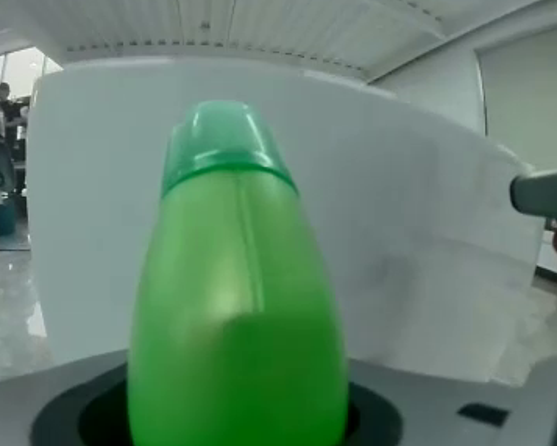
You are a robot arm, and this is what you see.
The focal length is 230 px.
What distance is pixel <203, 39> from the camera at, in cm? 313.8 cm
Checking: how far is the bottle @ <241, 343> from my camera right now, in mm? 65 mm
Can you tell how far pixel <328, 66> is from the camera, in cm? 396.0 cm
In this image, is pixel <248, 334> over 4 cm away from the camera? yes
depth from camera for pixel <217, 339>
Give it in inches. 2.5 in
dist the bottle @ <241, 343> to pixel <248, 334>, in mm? 4 mm
